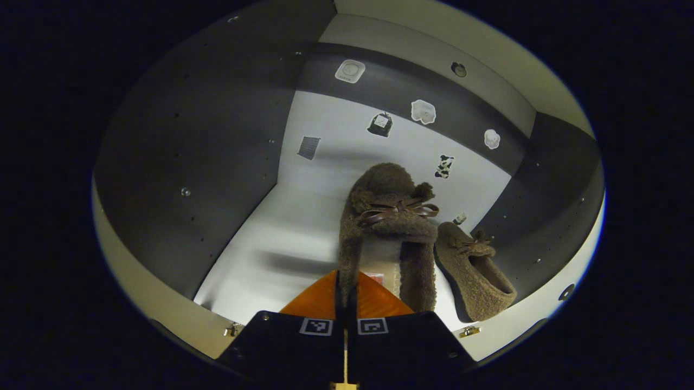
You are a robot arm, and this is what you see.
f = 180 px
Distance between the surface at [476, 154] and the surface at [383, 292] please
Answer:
32.1 cm.
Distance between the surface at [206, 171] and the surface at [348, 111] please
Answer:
21.5 cm.
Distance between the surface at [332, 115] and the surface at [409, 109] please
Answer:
12.1 cm.
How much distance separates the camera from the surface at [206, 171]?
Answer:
10.5 cm.
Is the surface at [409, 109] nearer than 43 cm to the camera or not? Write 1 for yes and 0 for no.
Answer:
1
